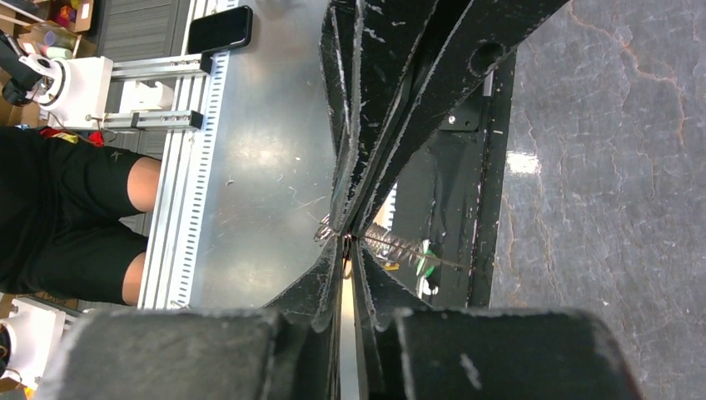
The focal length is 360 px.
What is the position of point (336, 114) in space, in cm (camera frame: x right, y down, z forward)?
(-0.6, -3.4, 14.1)

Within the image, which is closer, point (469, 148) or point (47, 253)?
point (469, 148)

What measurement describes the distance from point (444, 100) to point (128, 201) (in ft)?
3.02

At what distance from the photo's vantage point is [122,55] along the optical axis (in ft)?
6.75

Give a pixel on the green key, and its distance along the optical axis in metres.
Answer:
(427, 261), 0.487 metres

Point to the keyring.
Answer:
(395,247)

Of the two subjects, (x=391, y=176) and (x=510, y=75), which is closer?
(x=391, y=176)

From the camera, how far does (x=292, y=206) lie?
0.58 meters

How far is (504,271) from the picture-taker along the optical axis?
0.46 metres

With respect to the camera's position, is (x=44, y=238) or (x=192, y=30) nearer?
(x=192, y=30)

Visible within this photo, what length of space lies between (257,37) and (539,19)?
2.159ft

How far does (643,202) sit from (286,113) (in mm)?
508

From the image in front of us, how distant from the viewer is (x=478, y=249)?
474 millimetres

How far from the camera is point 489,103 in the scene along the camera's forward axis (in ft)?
1.60

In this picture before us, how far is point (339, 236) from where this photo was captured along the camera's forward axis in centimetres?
13.6

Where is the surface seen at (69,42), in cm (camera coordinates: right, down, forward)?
(-166.5, -93.6, 209.7)

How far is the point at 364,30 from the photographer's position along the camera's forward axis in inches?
3.34

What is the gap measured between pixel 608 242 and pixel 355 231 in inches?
16.30

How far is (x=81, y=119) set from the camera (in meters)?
0.73
